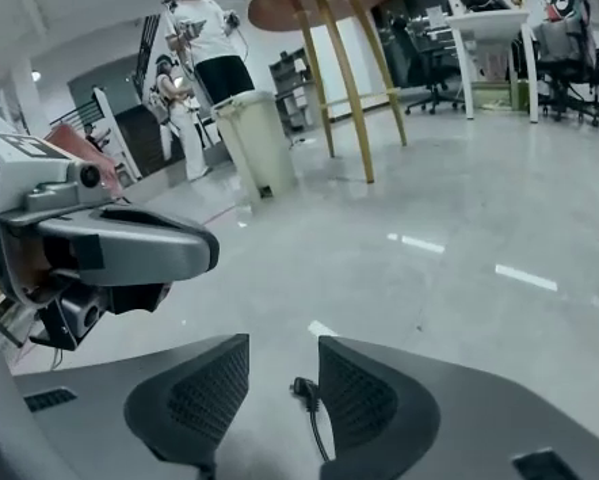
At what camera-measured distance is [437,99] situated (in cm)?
168.9

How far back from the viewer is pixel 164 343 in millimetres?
323

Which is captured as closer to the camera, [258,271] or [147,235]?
[147,235]

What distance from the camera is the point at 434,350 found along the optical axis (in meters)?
0.213

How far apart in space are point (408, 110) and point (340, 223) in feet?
7.530

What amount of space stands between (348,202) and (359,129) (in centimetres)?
25.2

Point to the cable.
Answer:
(305, 392)

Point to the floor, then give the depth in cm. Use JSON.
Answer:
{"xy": [465, 212], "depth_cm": 39.6}

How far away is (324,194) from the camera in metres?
0.684

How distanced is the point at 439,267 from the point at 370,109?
172.54 inches

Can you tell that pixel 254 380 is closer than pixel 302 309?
Yes

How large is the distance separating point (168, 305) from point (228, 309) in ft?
0.590

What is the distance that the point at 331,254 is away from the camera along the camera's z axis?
421 millimetres

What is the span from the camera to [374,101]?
365.9cm

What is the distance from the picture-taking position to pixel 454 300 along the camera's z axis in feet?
0.836

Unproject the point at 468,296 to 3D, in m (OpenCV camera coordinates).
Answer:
(0.248, 0.083, 0.251)

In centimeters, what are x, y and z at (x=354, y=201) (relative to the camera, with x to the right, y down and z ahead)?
(16.0, -11.2, 58.1)

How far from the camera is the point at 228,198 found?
1.010 m

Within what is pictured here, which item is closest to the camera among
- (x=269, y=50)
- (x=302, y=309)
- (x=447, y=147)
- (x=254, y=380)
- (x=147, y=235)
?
(x=147, y=235)
